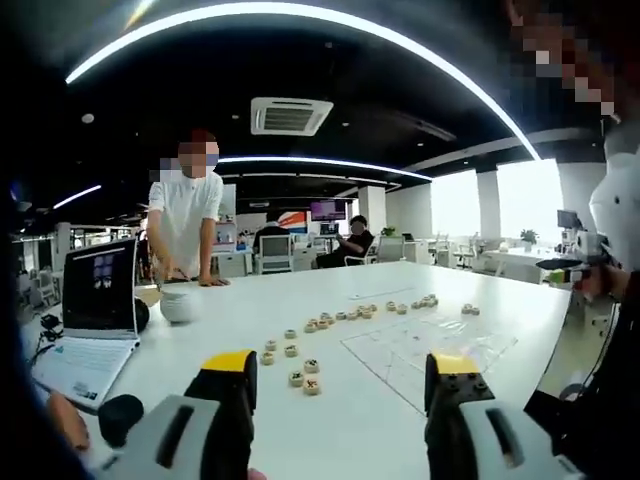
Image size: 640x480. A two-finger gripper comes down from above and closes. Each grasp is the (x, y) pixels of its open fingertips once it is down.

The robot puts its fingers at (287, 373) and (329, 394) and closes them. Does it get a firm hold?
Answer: Yes

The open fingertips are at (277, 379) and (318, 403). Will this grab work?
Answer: No

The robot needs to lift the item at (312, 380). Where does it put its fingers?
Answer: [[284, 381], [325, 387]]

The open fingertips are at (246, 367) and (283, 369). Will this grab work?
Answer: No

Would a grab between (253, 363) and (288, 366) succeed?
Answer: No

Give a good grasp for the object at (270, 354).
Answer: [[255, 362], [279, 358]]

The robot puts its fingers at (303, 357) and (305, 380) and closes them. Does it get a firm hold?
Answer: No

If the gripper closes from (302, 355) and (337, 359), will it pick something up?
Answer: No

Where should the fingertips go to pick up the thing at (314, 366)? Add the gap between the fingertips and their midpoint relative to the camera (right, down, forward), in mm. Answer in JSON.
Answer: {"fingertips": [[297, 368], [325, 366]], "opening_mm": 46, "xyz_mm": [-40, 177, 312]}

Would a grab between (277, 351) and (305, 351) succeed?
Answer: Yes

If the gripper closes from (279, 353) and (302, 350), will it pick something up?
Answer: Yes

